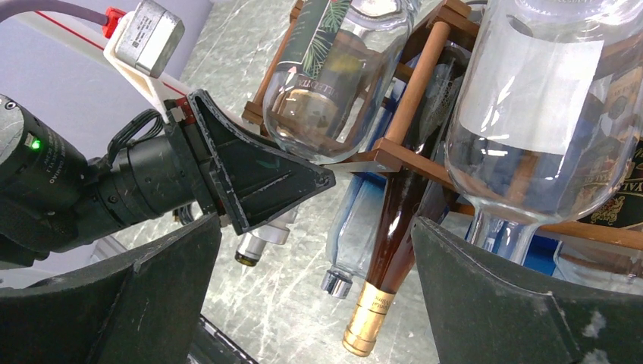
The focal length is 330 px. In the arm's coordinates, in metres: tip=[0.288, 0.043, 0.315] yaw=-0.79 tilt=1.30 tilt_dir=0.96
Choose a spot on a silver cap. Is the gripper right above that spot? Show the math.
Silver cap: at (338, 282)
Going straight down, the gripper lands at: (459, 276)
Error right in the image ≈ -0.119 m
Error up in the image ≈ -0.008 m
Image right, in the arm's axes = (cos(yaw), sin(yaw)) = (cos(-0.79), sin(-0.79)) = (0.704, -0.710)
Image up, in the arm's axes = (-sin(yaw), cos(yaw)) = (0.710, 0.704)
Move = error right · image right + error up · image up = -0.119 · (0.704, -0.710) + (-0.008) · (0.710, 0.704) = (-0.089, 0.079) m
Target = tip + move = (0.288, 0.043) + (-0.089, 0.079) = (0.199, 0.122) m
Distance to move = √((-0.089)² + 0.079²) = 0.119 m
Lined up (within 0.02 m)? 0.119 ≥ 0.02, so no
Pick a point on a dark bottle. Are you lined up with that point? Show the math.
Dark bottle: at (393, 257)
Going straight down, the gripper lands at: (459, 276)
Error right in the image ≈ -0.024 m
Error up in the image ≈ 0.006 m
Image right, in the arm's axes = (cos(yaw), sin(yaw)) = (cos(-0.79), sin(-0.79)) = (0.704, -0.710)
Image up, in the arm's axes = (-sin(yaw), cos(yaw)) = (0.710, 0.704)
Move = error right · image right + error up · image up = -0.024 · (0.704, -0.710) + 0.006 · (0.710, 0.704) = (-0.013, 0.021) m
Target = tip + move = (0.288, 0.043) + (-0.013, 0.021) = (0.275, 0.064) m
Distance to move = √((-0.013)² + 0.021²) = 0.025 m
Lined up (within 0.02 m)? 0.025 ≥ 0.02, so no
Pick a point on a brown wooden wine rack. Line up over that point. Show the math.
Brown wooden wine rack: at (389, 157)
Going straight down, the gripper lands at: (459, 276)
Error right in the image ≈ 0.008 m, ignoring height (the point only appears left of the landing spot because of the viewpoint)
Error up in the image ≈ 0.061 m
Image right, in the arm's axes = (cos(yaw), sin(yaw)) = (cos(-0.79), sin(-0.79)) = (0.704, -0.710)
Image up, in the arm's axes = (-sin(yaw), cos(yaw)) = (0.710, 0.704)
Move = error right · image right + error up · image up = 0.008 · (0.704, -0.710) + 0.061 · (0.710, 0.704) = (0.049, 0.037) m
Target = tip + move = (0.288, 0.043) + (0.049, 0.037) = (0.337, 0.080) m
Distance to move = √(0.049² + 0.037²) = 0.061 m
Lined up to begin with (within 0.02 m)? 0.061 ≥ 0.02, so no
